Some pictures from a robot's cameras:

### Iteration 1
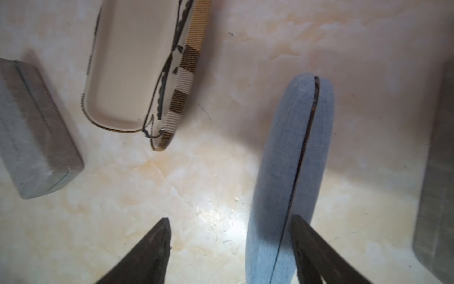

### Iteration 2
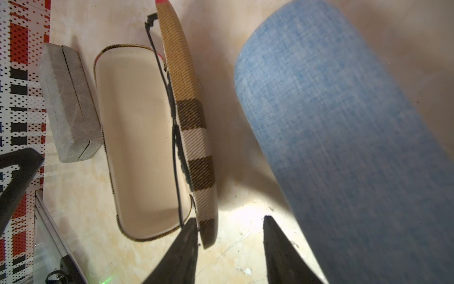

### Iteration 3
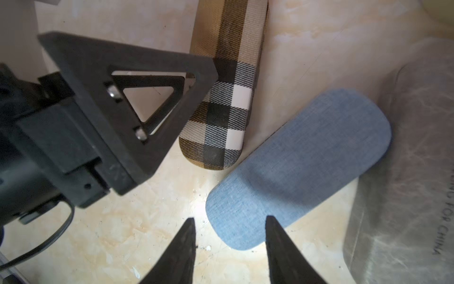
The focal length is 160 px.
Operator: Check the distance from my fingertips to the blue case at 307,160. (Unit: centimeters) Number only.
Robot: 7.2
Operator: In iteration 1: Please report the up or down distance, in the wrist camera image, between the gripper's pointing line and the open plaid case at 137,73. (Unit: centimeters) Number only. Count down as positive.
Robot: -7.1
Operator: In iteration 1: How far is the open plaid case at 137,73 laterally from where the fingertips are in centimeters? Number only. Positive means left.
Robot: 9.9
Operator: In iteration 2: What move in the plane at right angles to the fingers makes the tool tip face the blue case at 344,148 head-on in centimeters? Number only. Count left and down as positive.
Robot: -4.8, -5.6
